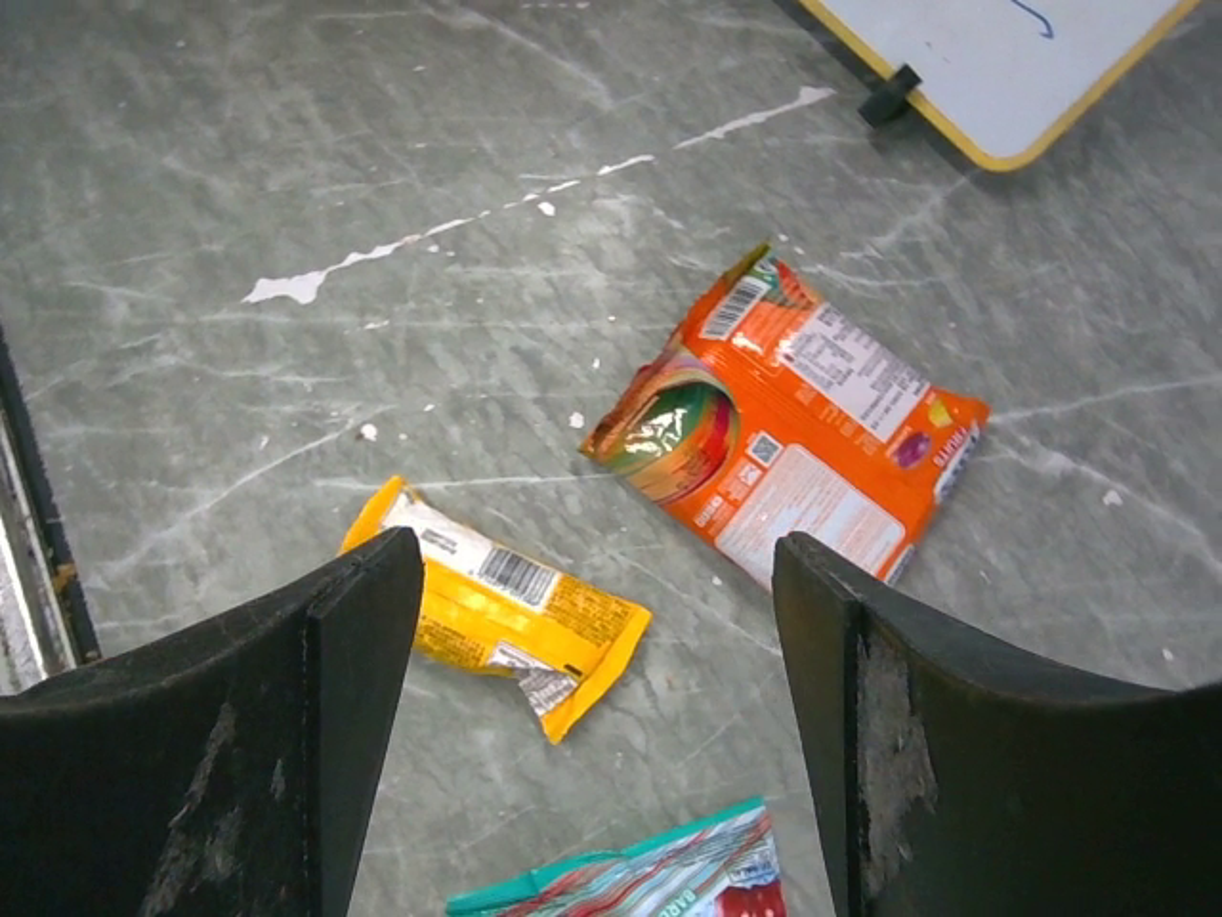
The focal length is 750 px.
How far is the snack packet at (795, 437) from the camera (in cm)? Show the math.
Physical span ≈ 13.9 cm
Endpoints: (667, 344), (923, 530)
Apparent span = √((923 − 667)² + (530 − 344)²) = 316 px
Distance from the camera = focal length × physical span / apparent span = 750 × 13.9 / 316 = 33.0 cm
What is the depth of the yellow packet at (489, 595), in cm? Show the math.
Physical span ≈ 5.1 cm
Endpoints: (452, 664), (513, 551)
Apparent span = √((513 − 452)² + (664 − 551)²) = 128 px
Distance from the camera = focal length × physical span / apparent span = 750 × 5.1 / 128 = 29.9 cm
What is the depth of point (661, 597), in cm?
33.7
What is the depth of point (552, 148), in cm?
38.8
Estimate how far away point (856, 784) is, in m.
0.100
